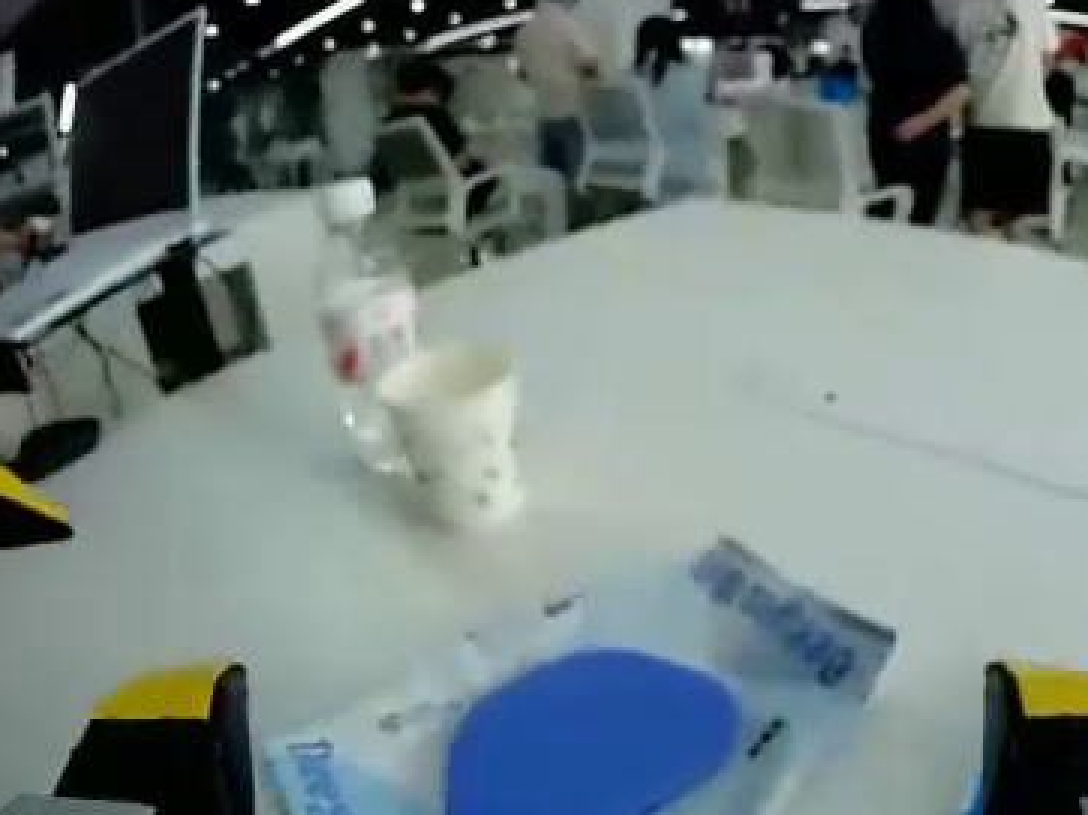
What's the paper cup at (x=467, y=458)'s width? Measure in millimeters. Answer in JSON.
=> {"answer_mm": 56}
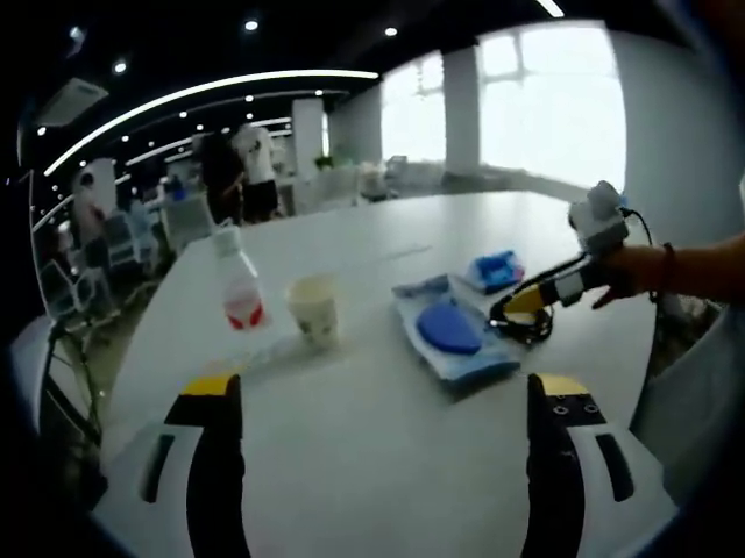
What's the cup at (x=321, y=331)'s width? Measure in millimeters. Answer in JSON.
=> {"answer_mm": 52}
